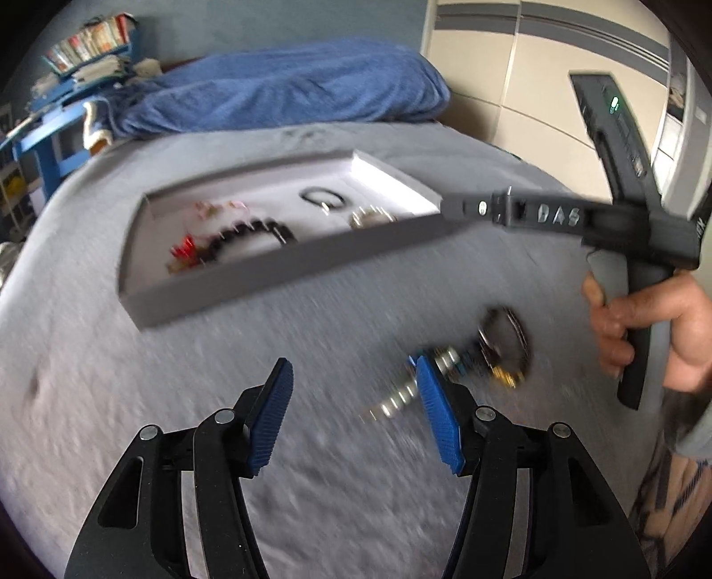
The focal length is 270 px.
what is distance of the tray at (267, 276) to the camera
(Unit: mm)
182 mm
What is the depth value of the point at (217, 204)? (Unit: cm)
28.0 cm
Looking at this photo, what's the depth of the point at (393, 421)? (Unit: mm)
132 mm
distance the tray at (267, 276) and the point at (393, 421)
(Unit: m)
0.123 m
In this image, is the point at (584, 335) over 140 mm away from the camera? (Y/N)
Y
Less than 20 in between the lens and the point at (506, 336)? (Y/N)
Y
